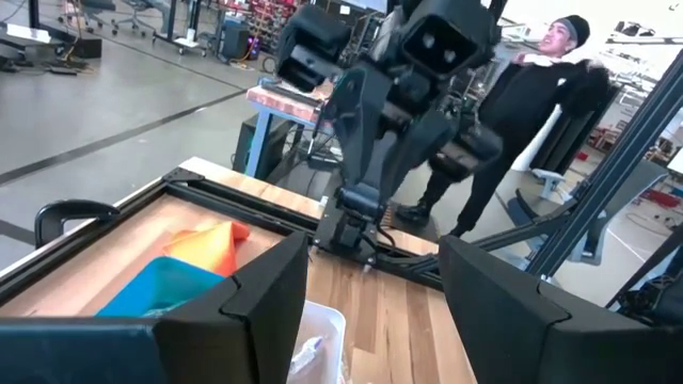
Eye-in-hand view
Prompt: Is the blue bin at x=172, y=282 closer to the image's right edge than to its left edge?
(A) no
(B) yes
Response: (A) no

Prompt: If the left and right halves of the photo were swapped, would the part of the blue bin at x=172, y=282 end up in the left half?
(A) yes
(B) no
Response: (B) no

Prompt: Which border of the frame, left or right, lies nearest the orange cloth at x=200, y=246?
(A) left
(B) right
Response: (A) left

